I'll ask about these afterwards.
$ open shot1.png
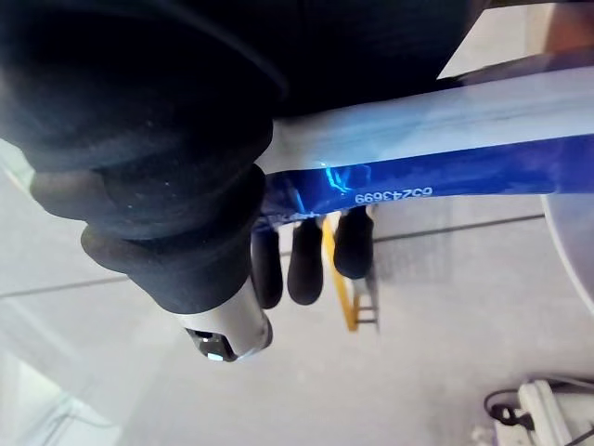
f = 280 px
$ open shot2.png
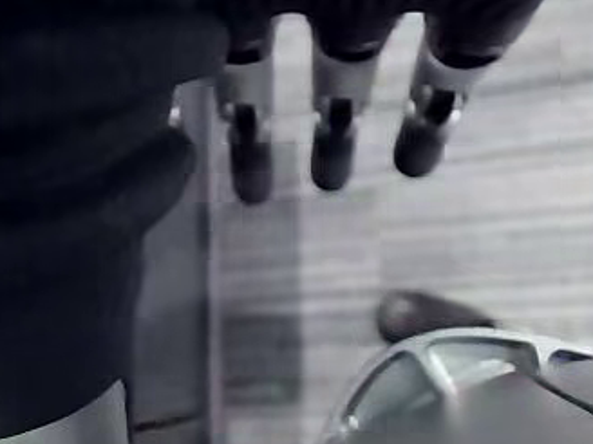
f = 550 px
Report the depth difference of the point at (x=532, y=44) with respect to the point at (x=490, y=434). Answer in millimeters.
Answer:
423
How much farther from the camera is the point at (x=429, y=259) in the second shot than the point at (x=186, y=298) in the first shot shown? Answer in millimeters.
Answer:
490
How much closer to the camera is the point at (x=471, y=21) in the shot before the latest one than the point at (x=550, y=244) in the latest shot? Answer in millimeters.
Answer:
465
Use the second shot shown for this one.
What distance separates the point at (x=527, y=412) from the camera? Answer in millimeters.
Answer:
160
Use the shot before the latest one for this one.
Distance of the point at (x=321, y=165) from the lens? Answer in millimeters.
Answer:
80
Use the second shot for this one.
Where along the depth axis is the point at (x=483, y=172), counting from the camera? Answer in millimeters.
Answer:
559
